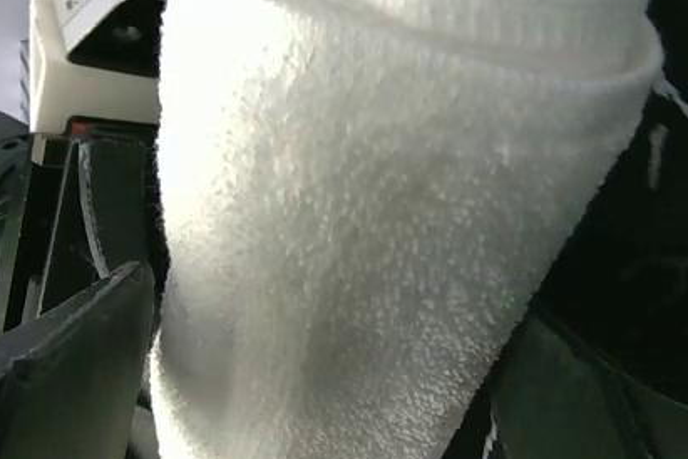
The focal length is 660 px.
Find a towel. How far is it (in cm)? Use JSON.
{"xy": [410, 54], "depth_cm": 7.9}
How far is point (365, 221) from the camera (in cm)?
9.2
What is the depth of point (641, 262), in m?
0.119
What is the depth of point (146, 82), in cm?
22.5
